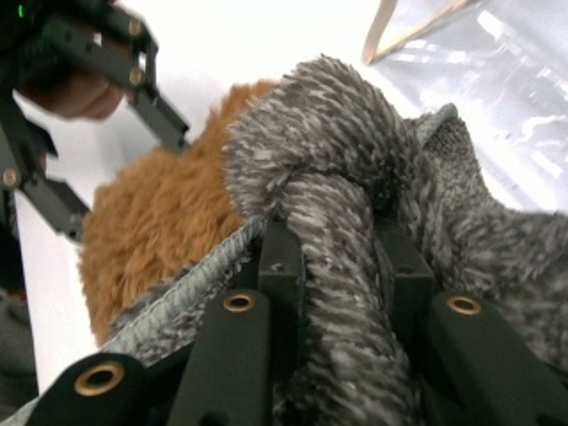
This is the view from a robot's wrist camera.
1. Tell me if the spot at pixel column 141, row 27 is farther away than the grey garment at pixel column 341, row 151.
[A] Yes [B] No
A
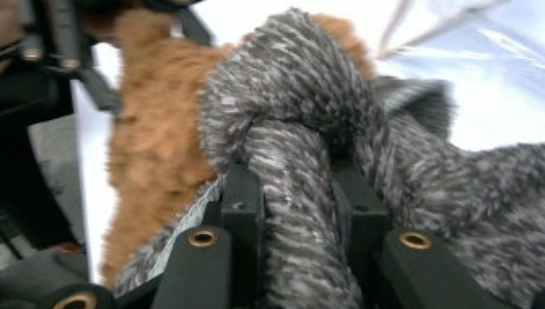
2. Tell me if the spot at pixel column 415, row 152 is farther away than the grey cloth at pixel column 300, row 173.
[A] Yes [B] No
A
